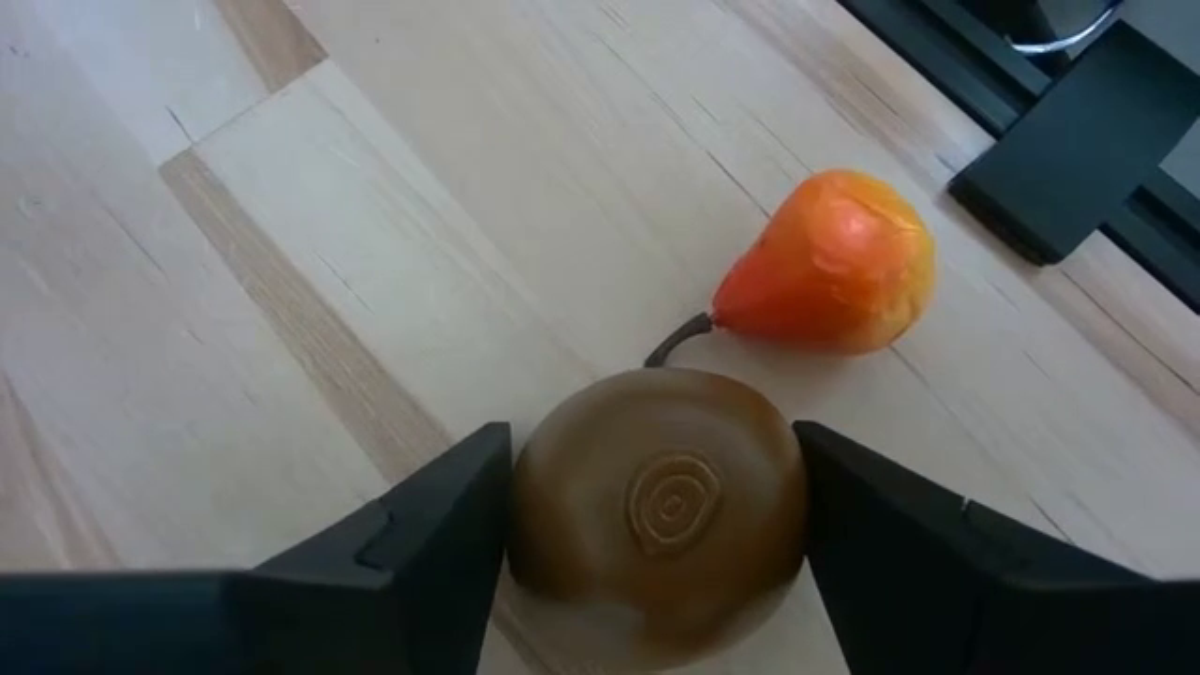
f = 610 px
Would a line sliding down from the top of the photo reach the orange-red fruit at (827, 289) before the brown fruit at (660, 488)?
Yes

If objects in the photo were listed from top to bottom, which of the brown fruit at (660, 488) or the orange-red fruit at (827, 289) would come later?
The brown fruit

